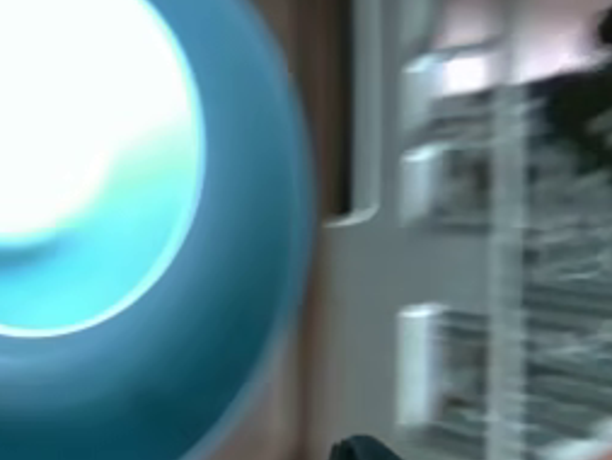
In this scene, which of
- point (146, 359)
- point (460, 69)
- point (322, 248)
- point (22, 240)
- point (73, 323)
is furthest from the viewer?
point (322, 248)

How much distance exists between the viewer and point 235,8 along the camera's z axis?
0.291 metres

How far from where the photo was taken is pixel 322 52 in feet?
1.269

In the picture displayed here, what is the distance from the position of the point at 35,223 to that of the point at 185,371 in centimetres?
8.4

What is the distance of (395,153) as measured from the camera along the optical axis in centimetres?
37.1

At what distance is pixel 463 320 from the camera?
0.362m

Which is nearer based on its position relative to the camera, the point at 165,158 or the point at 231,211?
the point at 165,158

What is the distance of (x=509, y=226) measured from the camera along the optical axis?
1.134 ft

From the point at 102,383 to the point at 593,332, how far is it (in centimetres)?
39.5

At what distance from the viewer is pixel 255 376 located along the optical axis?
31.2cm

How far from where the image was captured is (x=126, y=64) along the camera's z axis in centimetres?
27.4

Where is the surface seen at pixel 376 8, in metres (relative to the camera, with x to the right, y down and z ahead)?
(0.031, -0.102, 0.372)

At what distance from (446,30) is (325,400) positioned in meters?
0.184

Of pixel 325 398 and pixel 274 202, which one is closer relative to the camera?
pixel 274 202

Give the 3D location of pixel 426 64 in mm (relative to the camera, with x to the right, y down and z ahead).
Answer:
(51, -73, 362)

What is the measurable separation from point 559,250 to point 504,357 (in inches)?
9.14

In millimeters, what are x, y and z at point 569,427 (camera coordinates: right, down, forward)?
(156, 119, 525)

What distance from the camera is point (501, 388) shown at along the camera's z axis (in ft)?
1.155

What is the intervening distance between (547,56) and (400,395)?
164 millimetres

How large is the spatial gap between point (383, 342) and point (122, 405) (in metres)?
0.134

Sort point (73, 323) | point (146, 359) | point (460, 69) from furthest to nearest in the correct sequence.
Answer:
point (460, 69) > point (146, 359) > point (73, 323)

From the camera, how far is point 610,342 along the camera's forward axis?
60.6 centimetres

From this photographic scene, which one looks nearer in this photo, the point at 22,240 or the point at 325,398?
the point at 22,240
